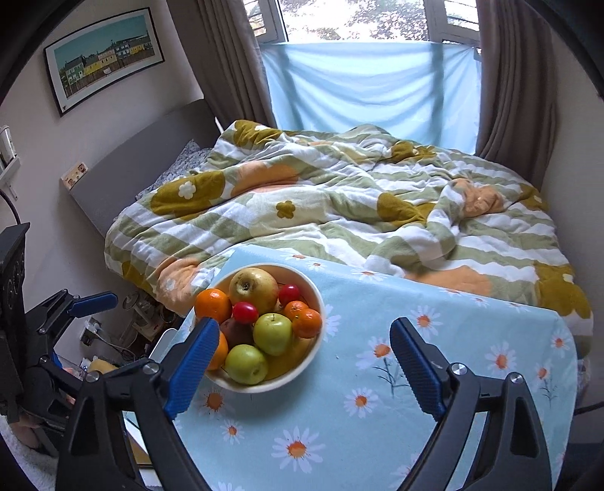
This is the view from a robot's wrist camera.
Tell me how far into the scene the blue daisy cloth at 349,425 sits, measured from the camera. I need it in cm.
I'd estimate 22.2cm.
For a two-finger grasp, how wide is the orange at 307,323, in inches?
Roughly 1.4in.
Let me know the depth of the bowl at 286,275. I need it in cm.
Close to 35.4cm.
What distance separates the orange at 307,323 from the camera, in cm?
About 26.6cm.
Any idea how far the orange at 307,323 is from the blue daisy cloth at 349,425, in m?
roughly 0.141m
